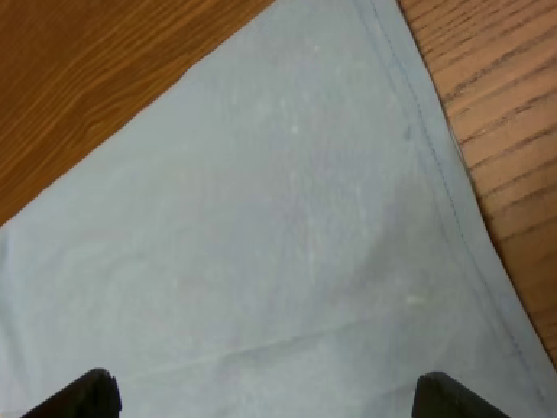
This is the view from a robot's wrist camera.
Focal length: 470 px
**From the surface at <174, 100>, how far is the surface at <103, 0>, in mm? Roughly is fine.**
79 mm

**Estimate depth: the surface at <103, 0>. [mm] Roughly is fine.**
272 mm

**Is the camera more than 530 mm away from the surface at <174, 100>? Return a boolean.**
false

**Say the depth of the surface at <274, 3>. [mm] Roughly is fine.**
222 mm

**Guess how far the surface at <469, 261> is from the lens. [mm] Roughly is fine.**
191 mm

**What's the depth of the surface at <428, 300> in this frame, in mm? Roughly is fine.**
200 mm

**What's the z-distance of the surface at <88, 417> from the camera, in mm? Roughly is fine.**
78 mm

